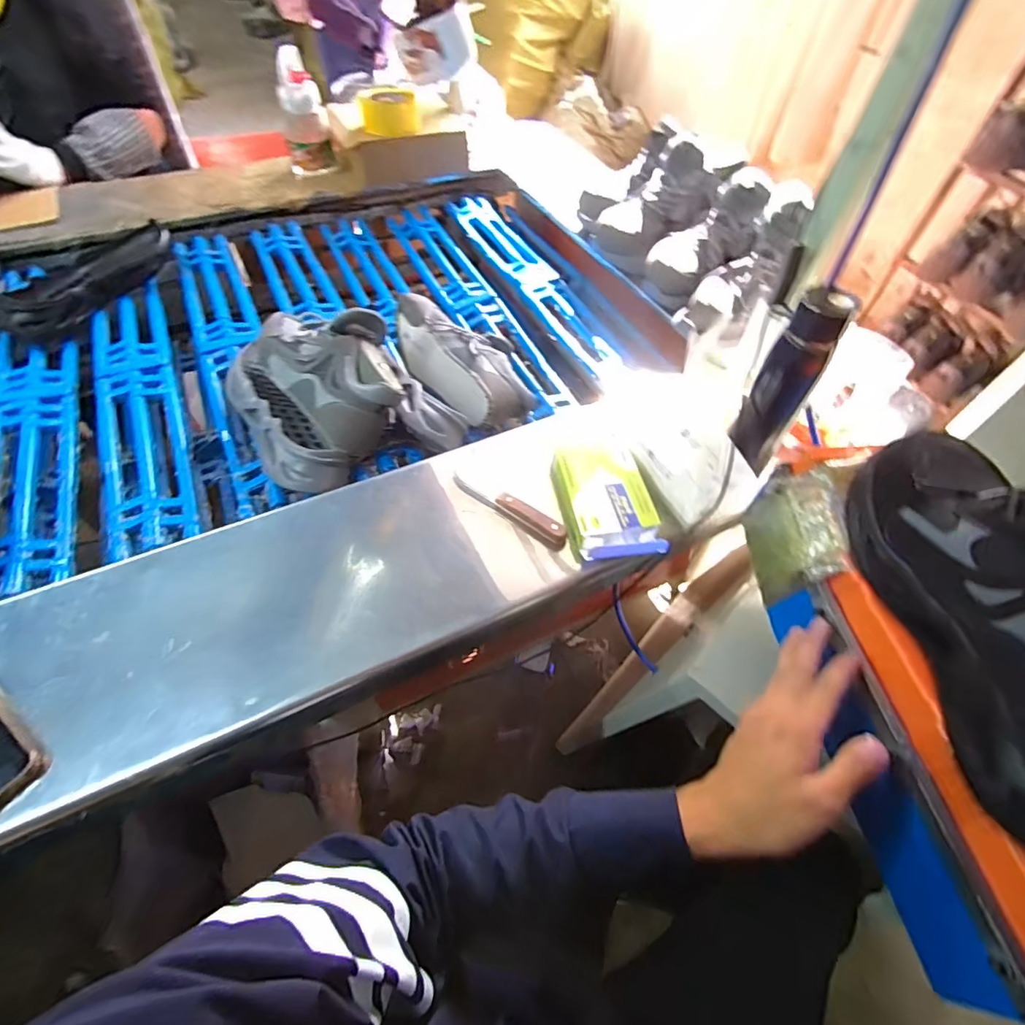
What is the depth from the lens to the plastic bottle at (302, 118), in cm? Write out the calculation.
Edges: (288, 43), (316, 175)
Real size across the view ≈ 27.1 cm
Size in pixels = √((316 − 288)² + (175 − 43)²) = 135 px
Focal length ≈ 510 px
Distance from the camera = focal length × real size ÷ size in pixels = 510 × 27.1 ÷ 135 = 102.4 cm
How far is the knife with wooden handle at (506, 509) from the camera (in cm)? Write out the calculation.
Edges: (455, 475), (563, 547)
Real size across the view ≈ 15.3 cm
Size in pixels = √((563 − 455)² + (547 − 475)²) = 130 px
Distance from the camera = focal length × real size ÷ size in pixels = 510 × 15.3 ÷ 130 = 60.0 cm
